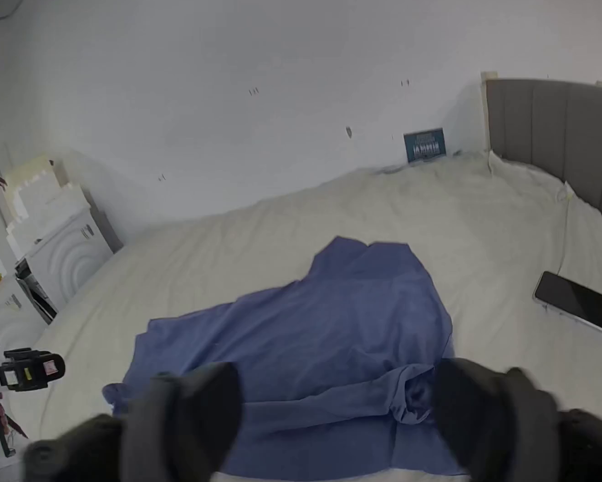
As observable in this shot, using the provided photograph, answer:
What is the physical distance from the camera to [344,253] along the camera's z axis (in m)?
0.499

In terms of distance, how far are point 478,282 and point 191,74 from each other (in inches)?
50.88

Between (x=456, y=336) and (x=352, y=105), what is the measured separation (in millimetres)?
947

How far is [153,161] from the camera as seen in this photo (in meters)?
1.211

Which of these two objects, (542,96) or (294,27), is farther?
(294,27)

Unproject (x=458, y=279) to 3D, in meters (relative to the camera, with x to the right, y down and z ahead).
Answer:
(0.263, 0.066, 0.375)

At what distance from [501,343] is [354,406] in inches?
8.48

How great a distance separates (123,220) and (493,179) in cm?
191.8

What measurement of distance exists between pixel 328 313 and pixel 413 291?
0.145 metres

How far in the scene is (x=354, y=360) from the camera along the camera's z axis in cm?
33.0

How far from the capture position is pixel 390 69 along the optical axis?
0.843 meters

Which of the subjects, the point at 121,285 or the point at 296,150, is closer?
the point at 121,285

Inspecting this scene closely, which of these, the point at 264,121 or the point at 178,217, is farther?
the point at 178,217

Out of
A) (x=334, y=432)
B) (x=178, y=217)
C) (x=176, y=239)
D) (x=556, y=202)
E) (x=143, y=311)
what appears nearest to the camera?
(x=334, y=432)

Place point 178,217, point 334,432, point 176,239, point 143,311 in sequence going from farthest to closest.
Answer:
point 178,217 > point 176,239 > point 143,311 > point 334,432

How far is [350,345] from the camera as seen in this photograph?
1.160ft

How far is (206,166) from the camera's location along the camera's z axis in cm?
118.5

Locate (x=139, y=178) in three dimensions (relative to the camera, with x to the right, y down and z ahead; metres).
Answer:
(-0.928, -0.348, 1.277)

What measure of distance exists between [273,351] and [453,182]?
2.175 feet

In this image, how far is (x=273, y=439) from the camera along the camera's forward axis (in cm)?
27.2

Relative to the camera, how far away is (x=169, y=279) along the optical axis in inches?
29.73

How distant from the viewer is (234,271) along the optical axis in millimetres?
660

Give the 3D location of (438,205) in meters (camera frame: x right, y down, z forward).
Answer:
(0.346, -0.093, 0.588)
